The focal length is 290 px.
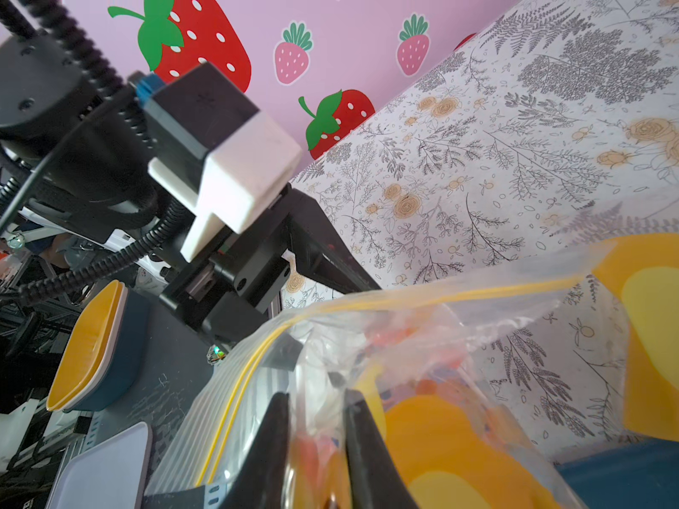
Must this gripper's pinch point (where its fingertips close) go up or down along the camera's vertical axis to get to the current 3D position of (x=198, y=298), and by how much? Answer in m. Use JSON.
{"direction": "up", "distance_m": 0.026}

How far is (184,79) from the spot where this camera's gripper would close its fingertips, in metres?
0.123

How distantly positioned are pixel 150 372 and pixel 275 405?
60.5 centimetres

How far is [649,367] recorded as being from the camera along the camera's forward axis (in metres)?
0.210

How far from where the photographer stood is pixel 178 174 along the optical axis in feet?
0.379

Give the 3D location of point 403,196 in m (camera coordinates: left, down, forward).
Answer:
(-0.093, -0.081, 0.430)

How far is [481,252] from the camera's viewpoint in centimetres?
33.3

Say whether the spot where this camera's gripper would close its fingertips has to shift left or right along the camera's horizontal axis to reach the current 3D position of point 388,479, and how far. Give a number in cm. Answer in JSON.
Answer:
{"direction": "right", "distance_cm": 1.8}

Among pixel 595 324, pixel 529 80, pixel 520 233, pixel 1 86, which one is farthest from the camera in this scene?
pixel 529 80

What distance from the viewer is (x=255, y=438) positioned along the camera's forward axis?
0.073 meters

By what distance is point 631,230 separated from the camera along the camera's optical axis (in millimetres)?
275

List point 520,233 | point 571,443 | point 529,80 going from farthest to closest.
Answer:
point 529,80 > point 520,233 > point 571,443

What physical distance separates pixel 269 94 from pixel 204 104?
527 mm

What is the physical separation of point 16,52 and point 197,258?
10.4 cm

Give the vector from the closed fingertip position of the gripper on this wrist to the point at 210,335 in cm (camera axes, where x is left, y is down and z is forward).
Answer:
(6.3, -0.8, 5.4)

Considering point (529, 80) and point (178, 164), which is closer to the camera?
point (178, 164)

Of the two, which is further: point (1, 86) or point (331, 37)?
point (331, 37)

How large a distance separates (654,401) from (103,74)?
0.341 m

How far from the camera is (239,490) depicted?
0.194ft

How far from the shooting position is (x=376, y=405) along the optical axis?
0.327 feet

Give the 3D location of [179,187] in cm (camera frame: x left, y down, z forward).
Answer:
(7.1, -2.8, 12.0)

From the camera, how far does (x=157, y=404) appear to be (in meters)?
0.484

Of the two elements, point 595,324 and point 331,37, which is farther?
point 331,37

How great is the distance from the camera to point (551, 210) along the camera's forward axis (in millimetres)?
316

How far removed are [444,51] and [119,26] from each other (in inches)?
23.24

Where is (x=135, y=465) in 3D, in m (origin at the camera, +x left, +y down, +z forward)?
(0.322, 0.308, 0.426)

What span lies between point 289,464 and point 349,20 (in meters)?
0.623
